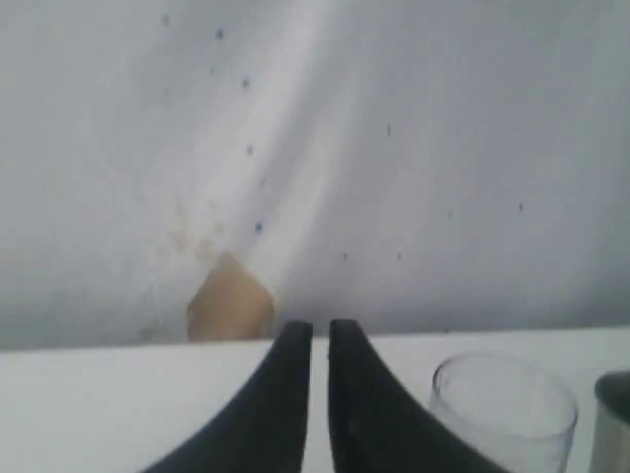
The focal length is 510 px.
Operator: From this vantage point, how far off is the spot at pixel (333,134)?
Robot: 59 cm.
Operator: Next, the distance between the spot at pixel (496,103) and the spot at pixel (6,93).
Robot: 55 cm.
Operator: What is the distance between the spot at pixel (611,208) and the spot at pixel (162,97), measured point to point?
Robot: 58 cm.
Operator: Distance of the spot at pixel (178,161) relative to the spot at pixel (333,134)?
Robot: 18 cm.
